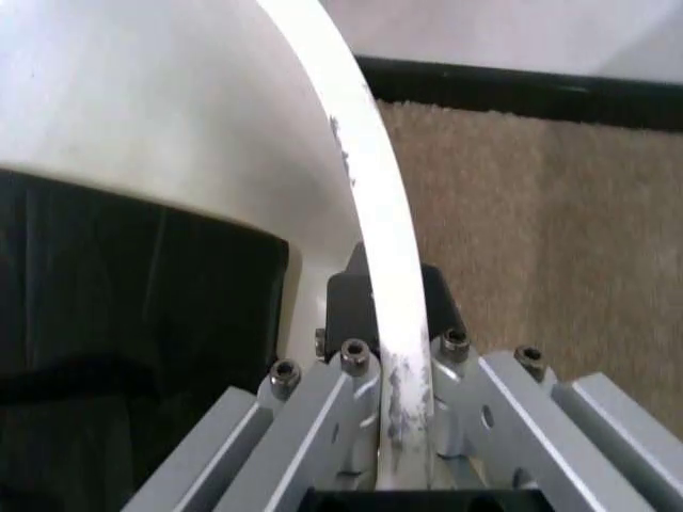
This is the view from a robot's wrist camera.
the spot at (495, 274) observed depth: 14 in.
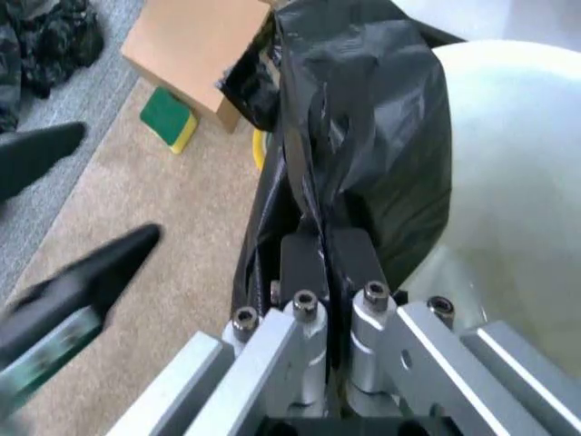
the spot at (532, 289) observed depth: 10 in.
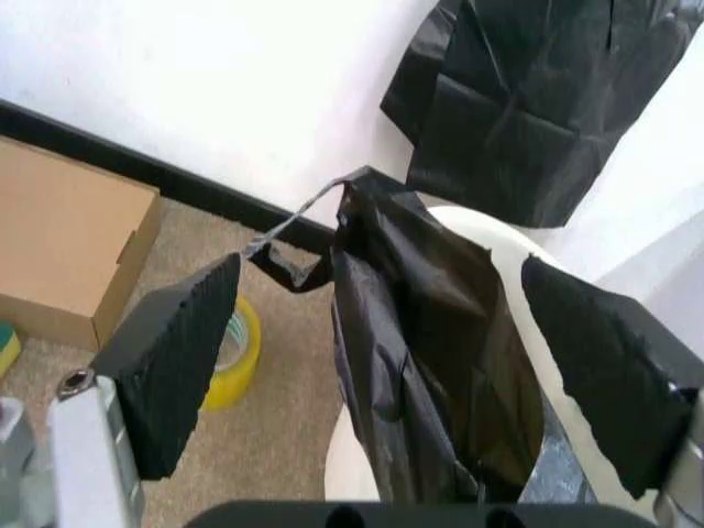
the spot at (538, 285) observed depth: 4 in.
